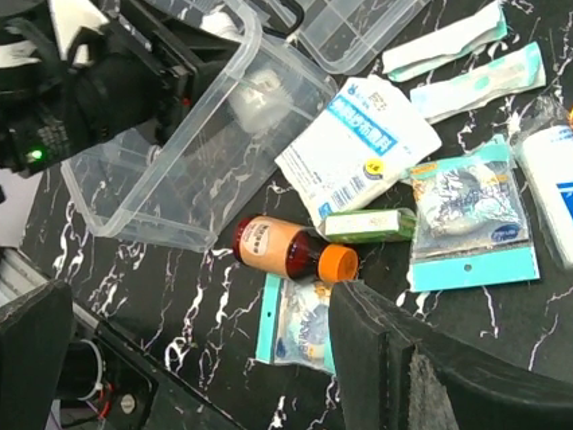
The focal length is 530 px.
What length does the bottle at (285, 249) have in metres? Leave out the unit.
0.101
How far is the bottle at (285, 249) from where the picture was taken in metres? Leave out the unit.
0.398
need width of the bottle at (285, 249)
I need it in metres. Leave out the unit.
0.041
